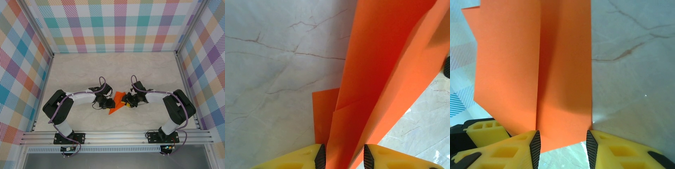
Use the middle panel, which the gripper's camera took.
<question>how to center the jaws on the orange paper seen at (389, 75)? left or right, up or down, how much
In m, please. Just the number. Positive means left and up.</question>
<answer>-0.027, +0.040</answer>
<question>Measured only along the gripper's pointing direction, how far away from the fingertips is the orange paper seen at (389, 75) in m? Just the number.</question>
<answer>0.020</answer>
